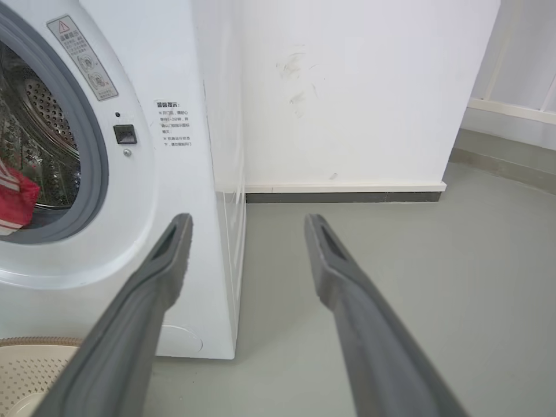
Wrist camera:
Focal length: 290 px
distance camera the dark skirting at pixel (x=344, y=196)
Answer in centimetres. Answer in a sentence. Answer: In camera coordinates, the dark skirting at pixel (x=344, y=196) has a depth of 104.9 centimetres.
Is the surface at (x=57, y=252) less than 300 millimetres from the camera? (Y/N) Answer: N.
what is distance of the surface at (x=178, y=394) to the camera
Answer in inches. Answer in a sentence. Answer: From the lens, the surface at (x=178, y=394) is about 20.4 inches away.
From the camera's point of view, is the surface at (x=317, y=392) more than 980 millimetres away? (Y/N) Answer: N.
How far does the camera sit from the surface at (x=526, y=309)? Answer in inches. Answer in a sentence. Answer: The surface at (x=526, y=309) appears at a camera distance of 27.5 inches.
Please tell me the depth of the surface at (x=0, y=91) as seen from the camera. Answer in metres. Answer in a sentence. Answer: The surface at (x=0, y=91) has a depth from the camera of 0.564 metres.
